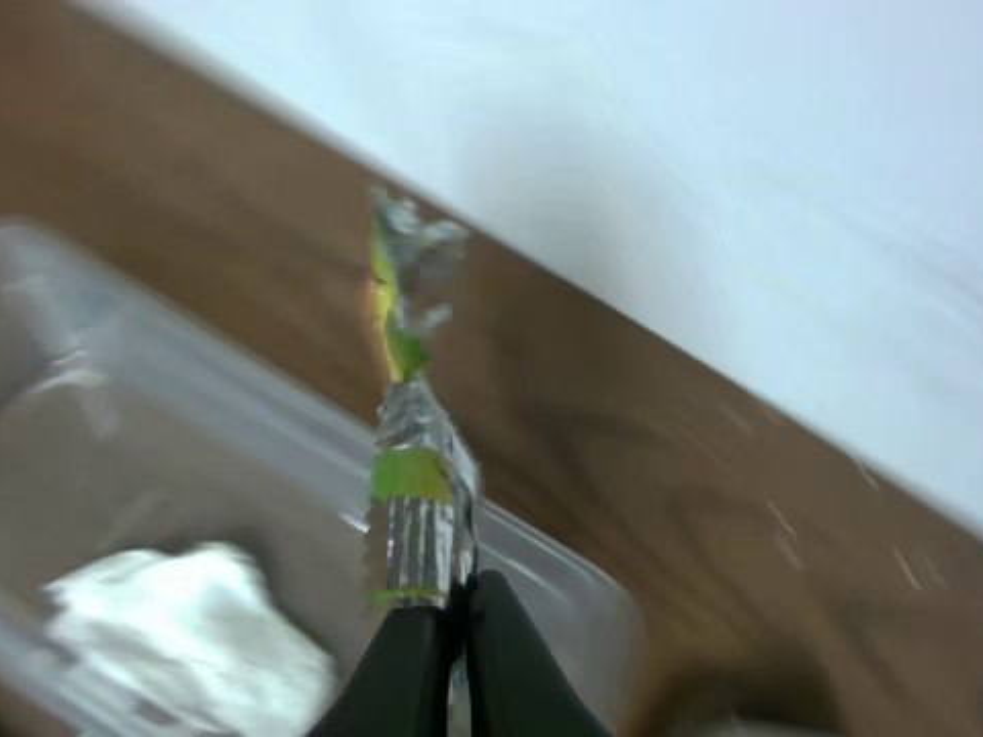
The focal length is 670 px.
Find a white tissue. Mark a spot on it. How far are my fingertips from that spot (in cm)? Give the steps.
Where the fingertips would meet: at (450, 604), depth: about 9.5 cm
White tissue: at (173, 625), depth: about 28.3 cm
Ahead = object depth - fingertip depth = 28.3 - 9.5 = 18.8 cm
Right of the fingertips: about -12.0 cm
Down from the fingertips: about 7.6 cm
Total distance = sqrt(ahead^2 + right^2 + down^2) = sqrt(18.8^2 + (-12.0)^2 + 7.6^2) = 23.6 cm
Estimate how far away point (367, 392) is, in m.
0.39
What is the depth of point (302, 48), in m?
0.43
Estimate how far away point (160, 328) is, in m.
0.31
